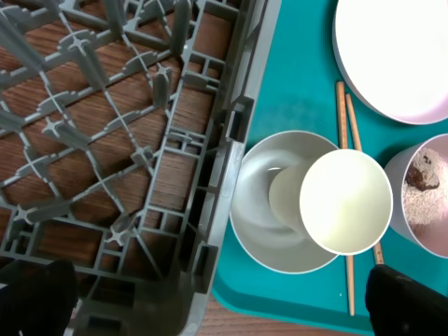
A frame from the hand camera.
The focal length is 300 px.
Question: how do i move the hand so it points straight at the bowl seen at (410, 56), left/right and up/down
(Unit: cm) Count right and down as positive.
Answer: [21, -4]

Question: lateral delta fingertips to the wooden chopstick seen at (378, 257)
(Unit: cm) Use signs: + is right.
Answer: 16

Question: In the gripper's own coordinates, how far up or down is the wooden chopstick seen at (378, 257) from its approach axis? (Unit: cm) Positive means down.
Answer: 15

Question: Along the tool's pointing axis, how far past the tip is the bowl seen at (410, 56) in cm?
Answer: 29

